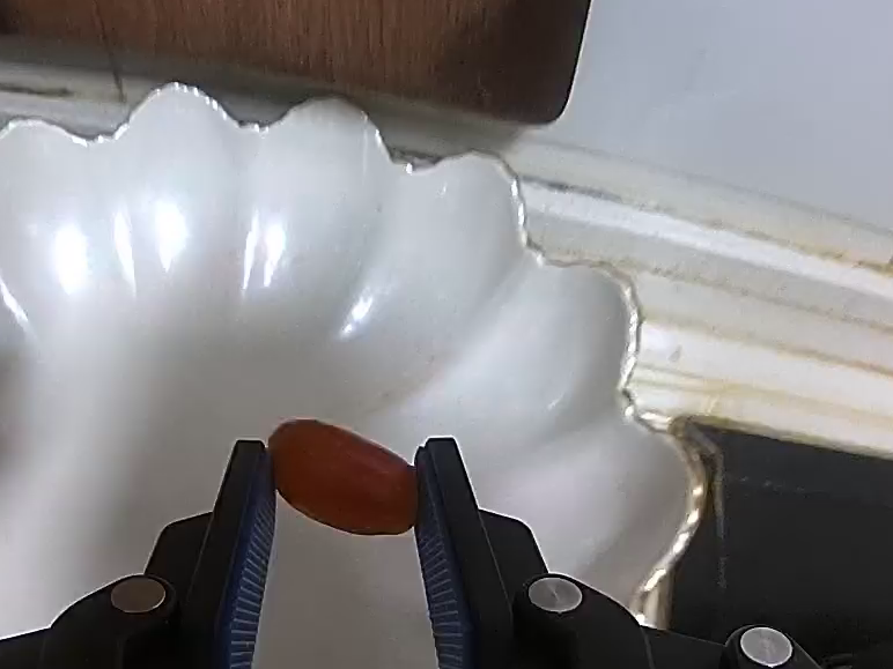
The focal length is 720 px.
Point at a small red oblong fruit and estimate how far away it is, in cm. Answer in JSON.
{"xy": [336, 476], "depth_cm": 11.4}
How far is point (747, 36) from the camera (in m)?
0.193
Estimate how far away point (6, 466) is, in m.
0.222
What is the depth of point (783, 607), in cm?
18.6
